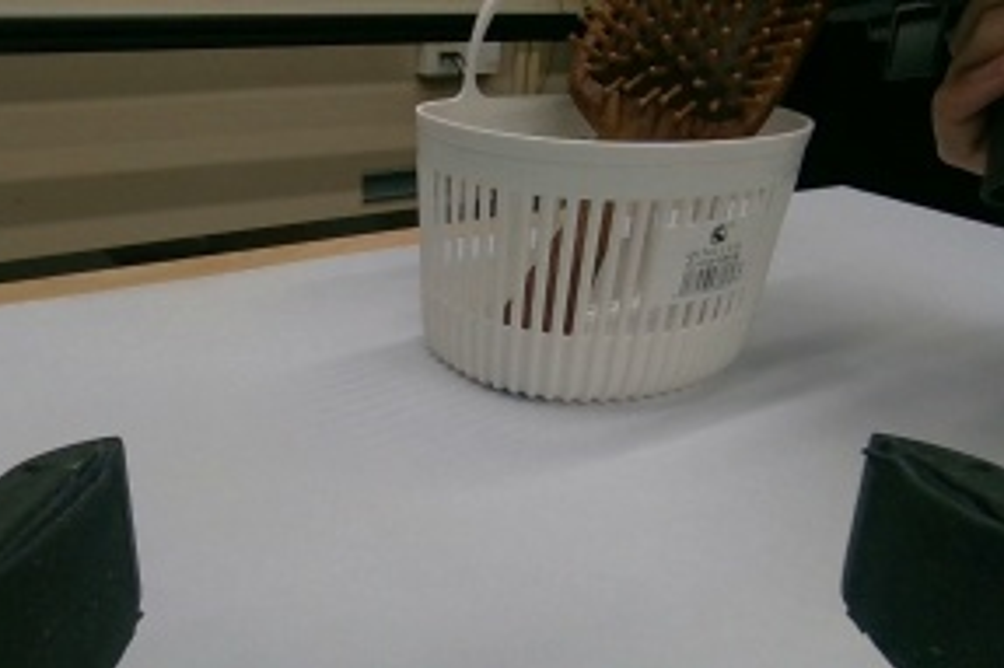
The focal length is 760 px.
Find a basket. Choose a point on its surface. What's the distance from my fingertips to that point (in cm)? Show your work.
Where the fingertips would meet: at (471, 470), depth ≈ 11.4 cm
Basket: at (599, 243), depth ≈ 26.7 cm
Forward = object depth - fingertip depth = 26.7 - 11.4 = 15.3 cm
Right of the fingertips ≈ 5.8 cm
Down from the fingertips ≈ -7.0 cm
Total distance = √(forward² + right² + down²) = √(15.3² + 5.8² + (-7.0)²) = 17.8 cm
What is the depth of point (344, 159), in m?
1.513
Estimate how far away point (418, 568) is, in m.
0.220
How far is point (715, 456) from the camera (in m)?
0.274
